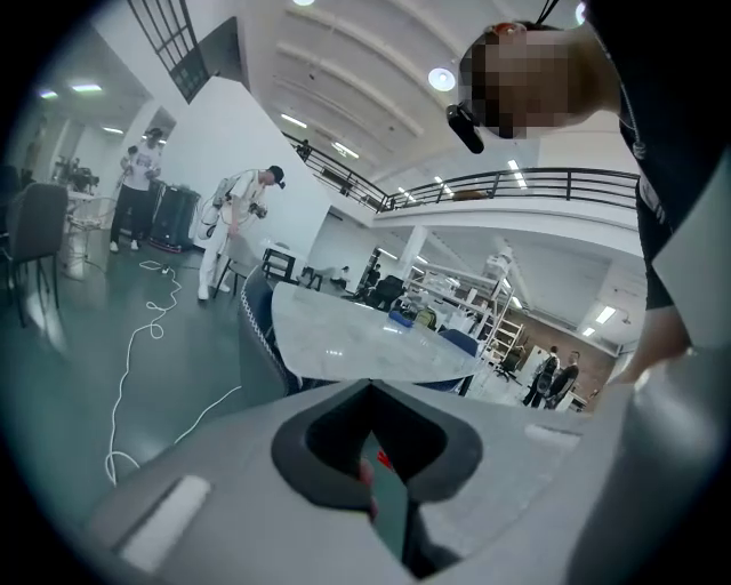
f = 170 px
farther from viewpoint the point at (362, 217) vs the point at (514, 273): point at (362, 217)
camera depth of the point at (474, 225) (metres): 2.3
viewer distance to the point at (306, 207) (metres): 3.2
the point at (222, 320) depth estimate (metres): 1.3
the point at (410, 218) distance from viewpoint (metres): 3.8
distance from the point at (222, 320) to the point at (410, 218) (metres): 3.9
the point at (388, 200) observed depth (metres): 5.4
